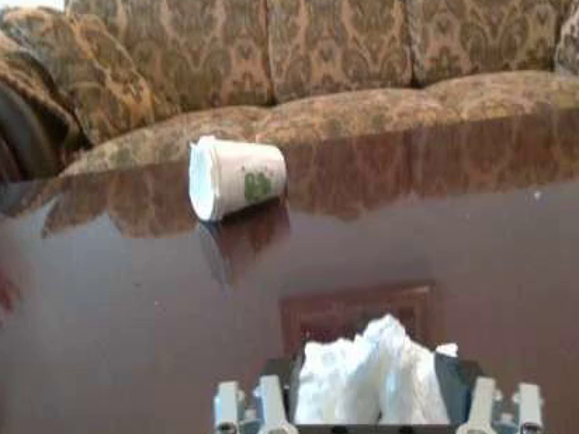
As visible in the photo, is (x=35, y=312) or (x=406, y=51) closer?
(x=35, y=312)

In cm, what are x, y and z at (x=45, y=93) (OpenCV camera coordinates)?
(-65.7, -25.1, 131.6)

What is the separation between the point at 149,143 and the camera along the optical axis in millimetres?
1245

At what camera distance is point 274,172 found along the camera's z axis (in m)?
0.553

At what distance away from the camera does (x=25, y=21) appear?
1.336 metres

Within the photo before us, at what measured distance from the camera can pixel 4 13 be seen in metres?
1.331

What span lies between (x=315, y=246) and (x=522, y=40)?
4.787ft

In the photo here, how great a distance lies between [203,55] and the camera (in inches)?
66.36

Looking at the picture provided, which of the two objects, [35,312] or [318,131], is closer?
[35,312]

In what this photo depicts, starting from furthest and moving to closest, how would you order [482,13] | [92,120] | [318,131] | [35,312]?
[482,13], [92,120], [318,131], [35,312]

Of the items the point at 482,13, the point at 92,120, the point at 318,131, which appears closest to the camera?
the point at 318,131

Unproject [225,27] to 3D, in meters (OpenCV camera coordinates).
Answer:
(-0.225, -0.510, 1.679)

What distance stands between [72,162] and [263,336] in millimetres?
1130

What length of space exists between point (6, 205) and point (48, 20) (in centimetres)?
77.2

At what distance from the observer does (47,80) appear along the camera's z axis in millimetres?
1351

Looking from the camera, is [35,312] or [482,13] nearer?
[35,312]

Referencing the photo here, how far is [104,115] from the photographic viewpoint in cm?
136.0

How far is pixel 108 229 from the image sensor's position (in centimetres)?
57.1

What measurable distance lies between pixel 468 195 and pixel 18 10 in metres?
1.338

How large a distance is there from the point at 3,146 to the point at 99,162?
0.255m

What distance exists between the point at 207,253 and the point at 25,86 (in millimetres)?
1051

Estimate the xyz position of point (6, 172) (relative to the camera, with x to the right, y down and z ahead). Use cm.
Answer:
(-72.8, -8.6, 126.3)

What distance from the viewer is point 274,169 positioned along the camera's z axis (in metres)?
0.552
